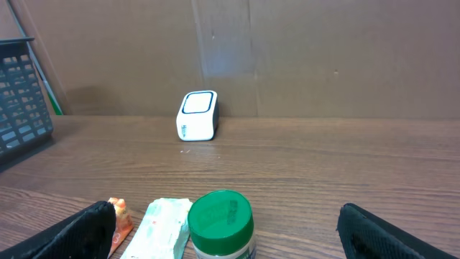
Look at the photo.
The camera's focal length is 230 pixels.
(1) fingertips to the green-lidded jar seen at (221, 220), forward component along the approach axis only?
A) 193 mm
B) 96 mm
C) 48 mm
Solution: B)
